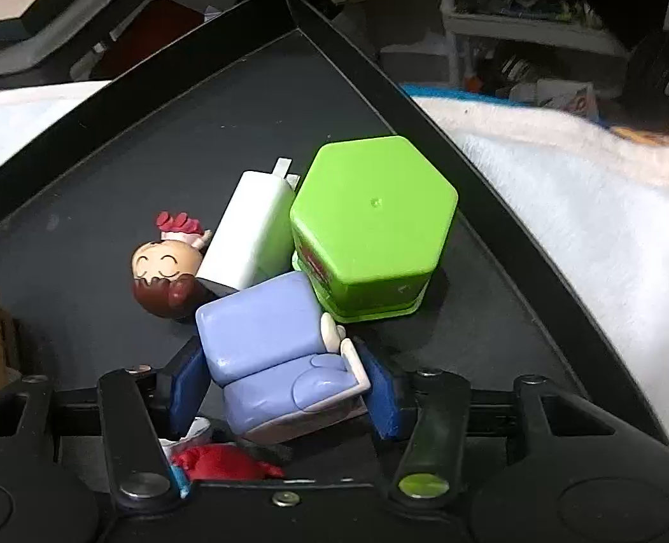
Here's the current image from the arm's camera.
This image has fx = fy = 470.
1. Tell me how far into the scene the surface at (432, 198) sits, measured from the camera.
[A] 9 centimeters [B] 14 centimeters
[B]
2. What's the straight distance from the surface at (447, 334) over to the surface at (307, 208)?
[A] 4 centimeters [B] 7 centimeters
[B]
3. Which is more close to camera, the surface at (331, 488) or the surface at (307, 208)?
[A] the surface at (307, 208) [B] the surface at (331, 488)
[B]
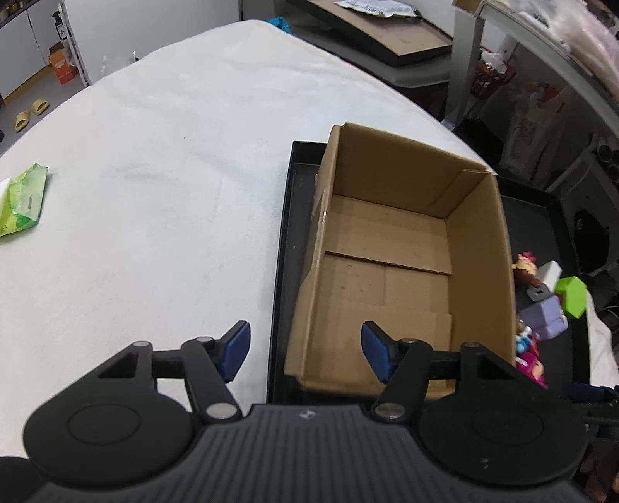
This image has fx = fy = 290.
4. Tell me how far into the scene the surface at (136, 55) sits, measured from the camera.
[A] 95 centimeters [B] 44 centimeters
[A]
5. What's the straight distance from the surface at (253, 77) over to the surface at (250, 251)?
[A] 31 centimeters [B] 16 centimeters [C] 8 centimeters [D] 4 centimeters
[A]
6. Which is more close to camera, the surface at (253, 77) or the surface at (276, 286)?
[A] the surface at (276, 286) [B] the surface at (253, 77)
[A]
